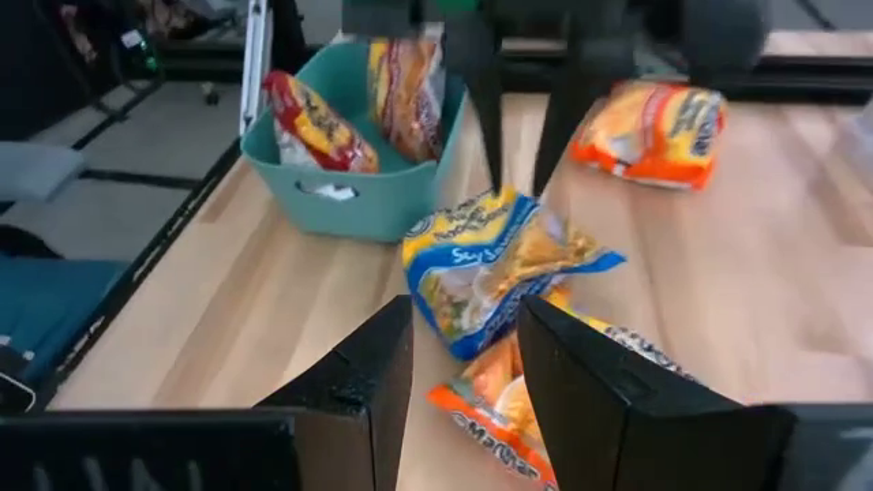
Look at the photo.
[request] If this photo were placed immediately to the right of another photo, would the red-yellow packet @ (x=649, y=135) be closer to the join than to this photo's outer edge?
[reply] No.
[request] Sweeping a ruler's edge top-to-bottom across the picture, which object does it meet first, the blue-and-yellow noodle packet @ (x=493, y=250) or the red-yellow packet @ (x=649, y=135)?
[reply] The red-yellow packet.
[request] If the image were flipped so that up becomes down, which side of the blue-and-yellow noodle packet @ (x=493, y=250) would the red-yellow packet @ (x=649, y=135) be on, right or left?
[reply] Right.
